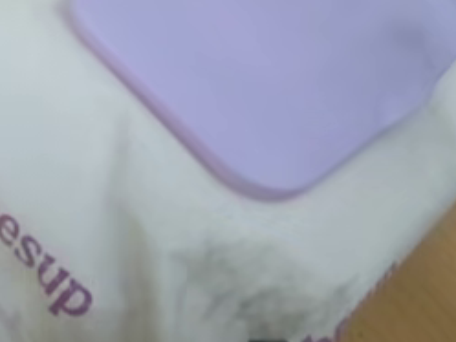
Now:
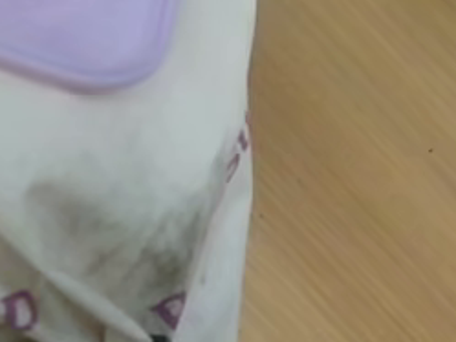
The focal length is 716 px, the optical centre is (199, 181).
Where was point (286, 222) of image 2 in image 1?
[380, 337]
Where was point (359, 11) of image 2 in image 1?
out of view
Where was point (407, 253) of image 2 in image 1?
out of view
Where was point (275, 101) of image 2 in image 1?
hidden
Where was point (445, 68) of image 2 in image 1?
out of view
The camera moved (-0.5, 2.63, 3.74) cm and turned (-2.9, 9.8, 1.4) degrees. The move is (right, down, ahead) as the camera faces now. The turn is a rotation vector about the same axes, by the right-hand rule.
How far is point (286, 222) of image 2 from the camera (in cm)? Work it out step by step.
Match in image 1: (380, 337)
Lens distortion: small
Without the rotation = (380, 337) rotated by (2.9, -9.8, -1.4) degrees = (256, 293)
Parallax in y = 293 - 222 = 71 px
Pixels from centre = 293 - 181 = 112 px
Depth = (focal length * move down - pixels from centre * move ahead) / parallax = (716 * 2.63 - 112 * 3.74) / 71 = (1883.08 - 418.88) / 71 = 1464.2 / 71 = 20.6 cm
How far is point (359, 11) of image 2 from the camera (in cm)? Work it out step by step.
Match in image 1: out of view, so can't triangulate
Depth by eye ≈ 28.0 cm
